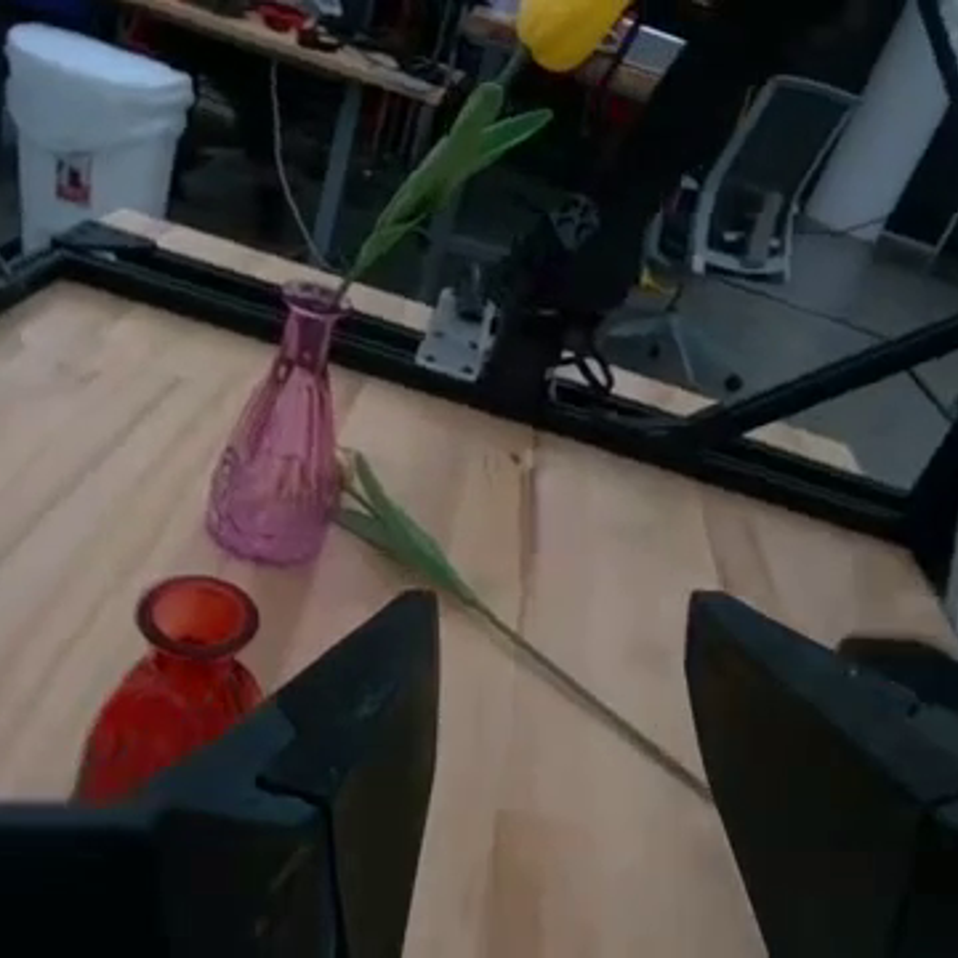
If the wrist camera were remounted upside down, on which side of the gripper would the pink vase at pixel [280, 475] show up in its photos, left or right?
right
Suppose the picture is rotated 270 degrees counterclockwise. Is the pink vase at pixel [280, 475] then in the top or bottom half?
top
